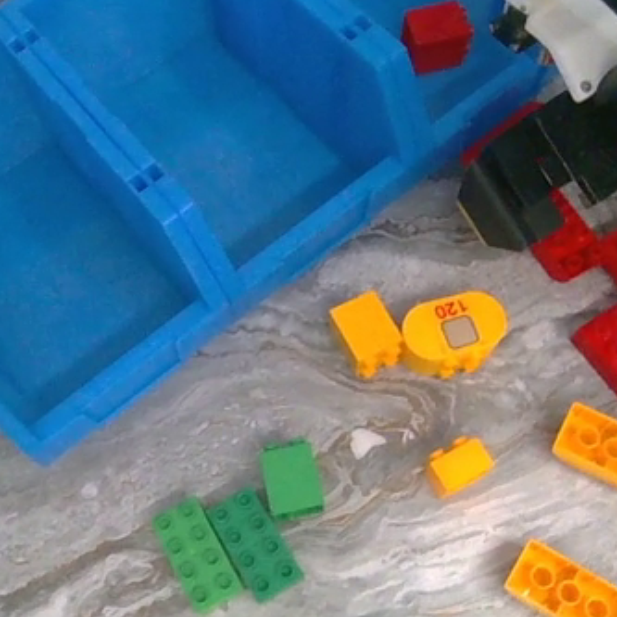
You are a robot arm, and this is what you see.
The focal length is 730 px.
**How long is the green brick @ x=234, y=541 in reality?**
Approximately 6.2 cm.

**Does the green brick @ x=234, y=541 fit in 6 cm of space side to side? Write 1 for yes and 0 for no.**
1

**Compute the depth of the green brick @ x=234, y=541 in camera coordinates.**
Approximately 43.2 cm.

